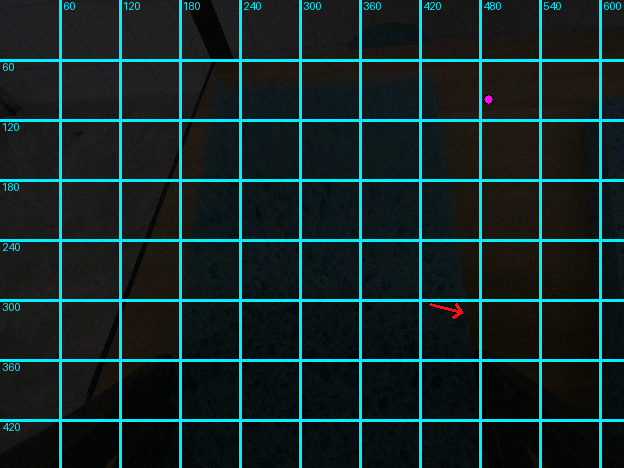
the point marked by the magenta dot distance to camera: 15.8 centimeters
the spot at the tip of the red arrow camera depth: 9.4 centimeters
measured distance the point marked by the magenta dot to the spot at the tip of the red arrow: 10.6 centimeters
